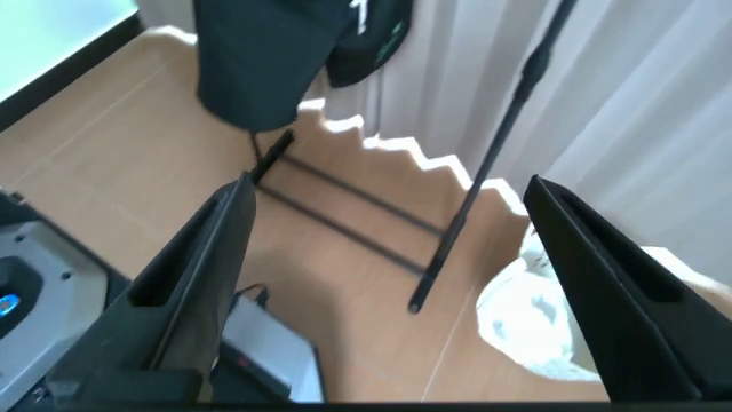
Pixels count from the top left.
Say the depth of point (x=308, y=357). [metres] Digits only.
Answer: 0.864
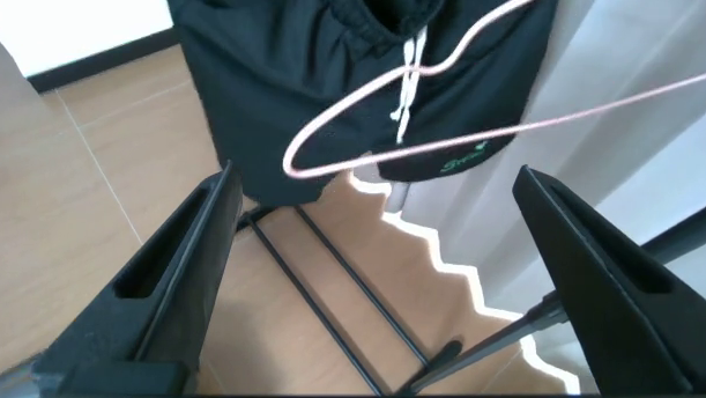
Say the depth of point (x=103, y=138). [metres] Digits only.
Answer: 1.434
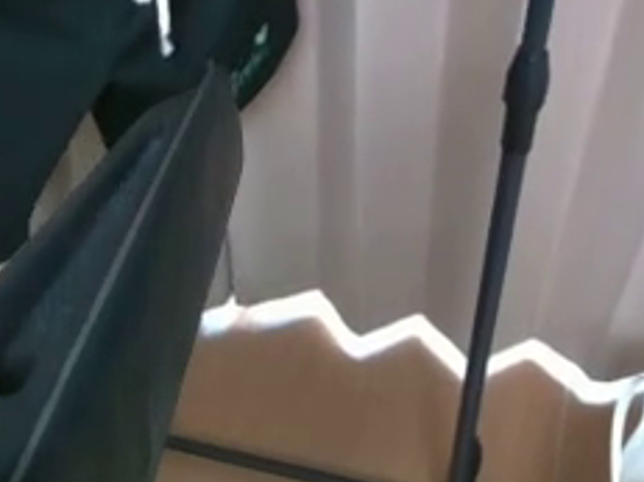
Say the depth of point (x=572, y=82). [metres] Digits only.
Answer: 1.105
